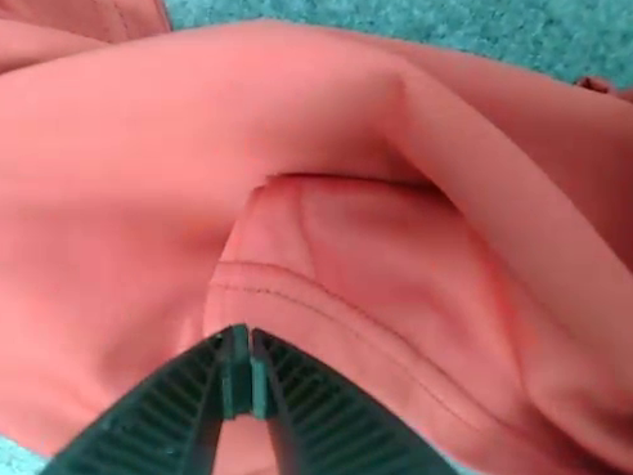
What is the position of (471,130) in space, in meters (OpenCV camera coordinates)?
(0.030, -0.021, 0.117)

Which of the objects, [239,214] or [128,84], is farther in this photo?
[239,214]

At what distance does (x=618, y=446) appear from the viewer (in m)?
0.14

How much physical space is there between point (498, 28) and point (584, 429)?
4.18 inches

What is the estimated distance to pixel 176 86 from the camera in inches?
4.70

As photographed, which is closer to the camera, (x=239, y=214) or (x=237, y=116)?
(x=237, y=116)

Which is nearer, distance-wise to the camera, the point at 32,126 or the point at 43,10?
the point at 32,126

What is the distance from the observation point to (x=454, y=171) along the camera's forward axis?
0.12 metres

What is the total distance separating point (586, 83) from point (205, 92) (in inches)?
4.34

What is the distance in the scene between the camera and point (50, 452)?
0.15m

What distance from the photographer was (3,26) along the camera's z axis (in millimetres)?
125

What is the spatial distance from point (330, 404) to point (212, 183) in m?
0.07

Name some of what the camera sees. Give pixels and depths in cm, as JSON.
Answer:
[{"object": "bunched red shirt", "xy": [67, 189], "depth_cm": 13.5}]

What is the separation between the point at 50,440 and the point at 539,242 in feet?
0.43

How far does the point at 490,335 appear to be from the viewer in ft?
0.52

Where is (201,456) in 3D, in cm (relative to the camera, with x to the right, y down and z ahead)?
(-2.0, 3.7, 9.8)

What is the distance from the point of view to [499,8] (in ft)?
0.53

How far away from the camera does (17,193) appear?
13.1 centimetres
